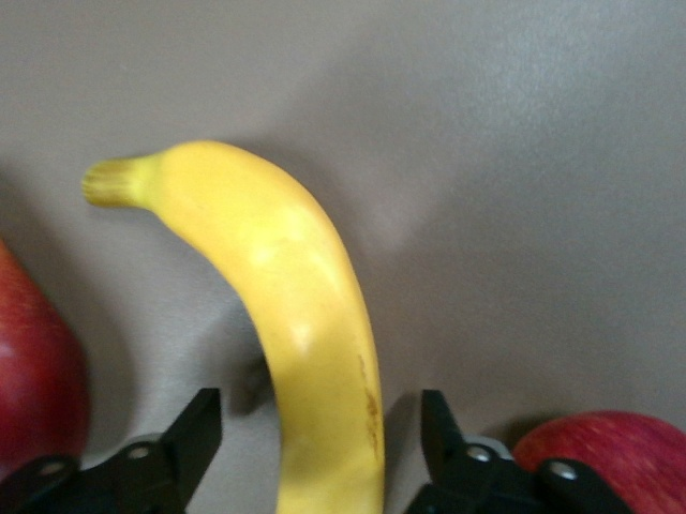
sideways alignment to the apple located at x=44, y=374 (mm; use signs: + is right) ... -83
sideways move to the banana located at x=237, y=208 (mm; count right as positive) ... -22
